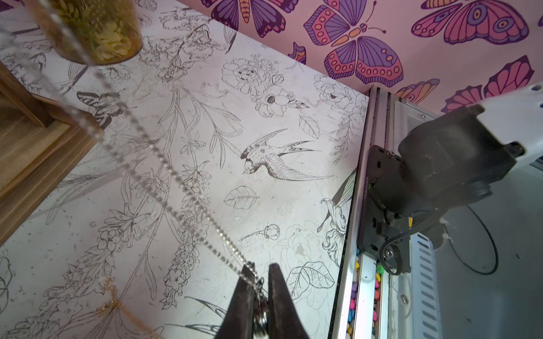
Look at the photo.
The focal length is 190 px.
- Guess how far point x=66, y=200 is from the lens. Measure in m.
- 0.224 m
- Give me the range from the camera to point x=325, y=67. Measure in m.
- 0.511 m
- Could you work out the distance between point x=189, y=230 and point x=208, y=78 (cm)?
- 28.2 cm
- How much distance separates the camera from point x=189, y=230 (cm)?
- 23.4 cm
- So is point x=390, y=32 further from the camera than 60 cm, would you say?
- no
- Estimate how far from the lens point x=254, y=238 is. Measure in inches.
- 9.7 in
